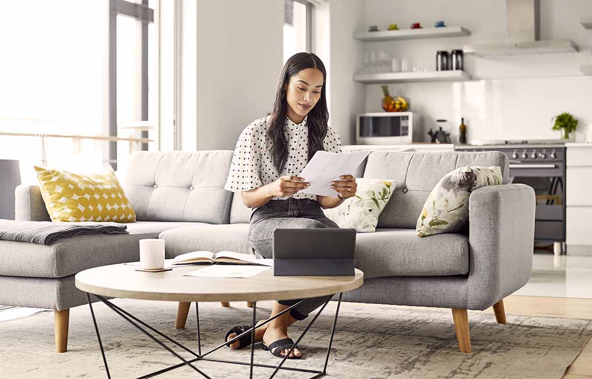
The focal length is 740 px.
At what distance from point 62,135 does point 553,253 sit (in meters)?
4.02

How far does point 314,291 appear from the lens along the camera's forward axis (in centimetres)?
184

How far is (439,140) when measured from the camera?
22.8ft

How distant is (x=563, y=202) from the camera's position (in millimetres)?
6016

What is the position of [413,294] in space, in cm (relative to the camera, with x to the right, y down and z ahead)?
(44, 40, 280)

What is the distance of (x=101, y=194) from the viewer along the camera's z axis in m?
3.59

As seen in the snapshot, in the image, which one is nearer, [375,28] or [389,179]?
[389,179]

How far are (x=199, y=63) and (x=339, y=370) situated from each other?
3.01m

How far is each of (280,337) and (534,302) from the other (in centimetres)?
177

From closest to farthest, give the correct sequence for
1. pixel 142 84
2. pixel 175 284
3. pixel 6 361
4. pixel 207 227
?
pixel 175 284, pixel 6 361, pixel 207 227, pixel 142 84

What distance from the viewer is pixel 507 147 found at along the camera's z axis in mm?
6121

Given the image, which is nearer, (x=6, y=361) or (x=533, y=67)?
(x=6, y=361)

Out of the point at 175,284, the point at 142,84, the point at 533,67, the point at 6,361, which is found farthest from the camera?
the point at 533,67

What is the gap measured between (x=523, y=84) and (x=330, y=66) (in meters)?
1.80

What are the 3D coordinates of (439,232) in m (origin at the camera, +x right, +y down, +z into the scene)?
(0.55, 0.16, 2.81)

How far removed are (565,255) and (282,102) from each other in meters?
3.93

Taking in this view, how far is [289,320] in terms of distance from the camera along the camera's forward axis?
8.86ft

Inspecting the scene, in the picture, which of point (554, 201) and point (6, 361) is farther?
point (554, 201)

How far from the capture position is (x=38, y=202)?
139 inches

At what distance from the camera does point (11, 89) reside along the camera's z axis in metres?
5.23

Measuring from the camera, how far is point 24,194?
3.52m

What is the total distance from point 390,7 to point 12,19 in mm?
3671

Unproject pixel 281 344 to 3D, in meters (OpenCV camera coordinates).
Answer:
(-0.05, 0.54, 2.60)
